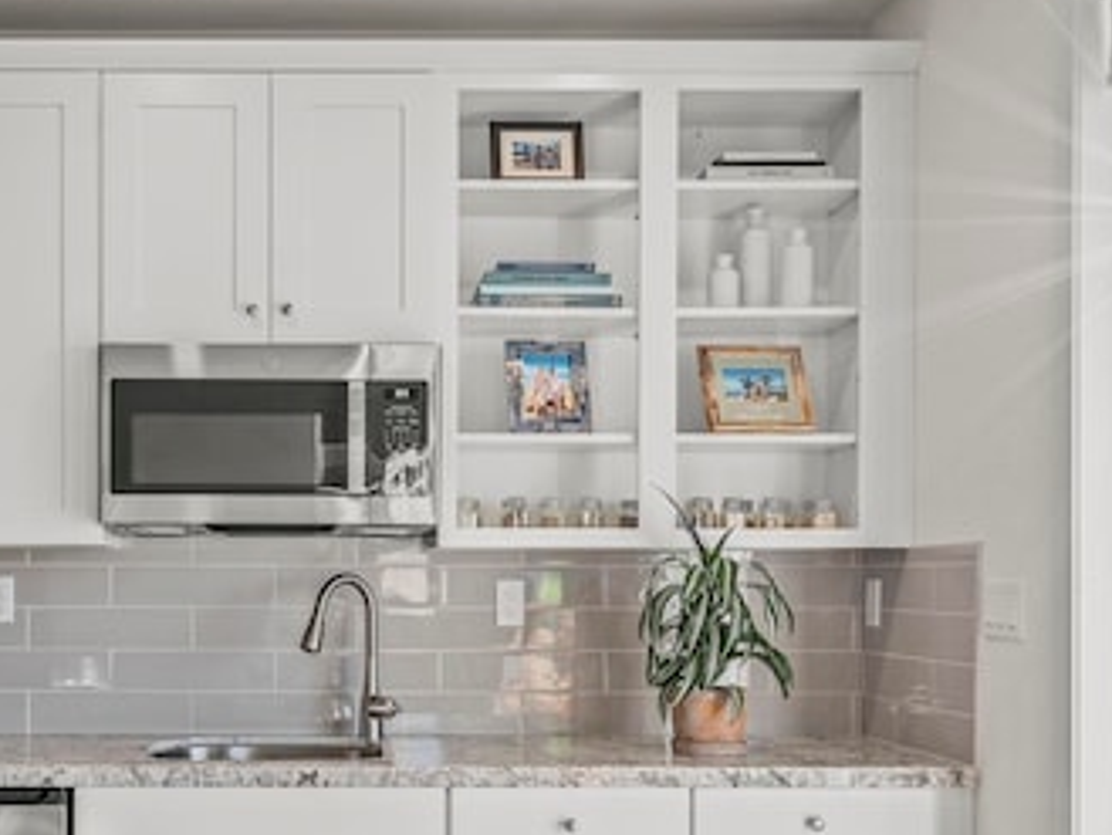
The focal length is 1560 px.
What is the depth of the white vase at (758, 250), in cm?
349.6
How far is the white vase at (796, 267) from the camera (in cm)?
346.9
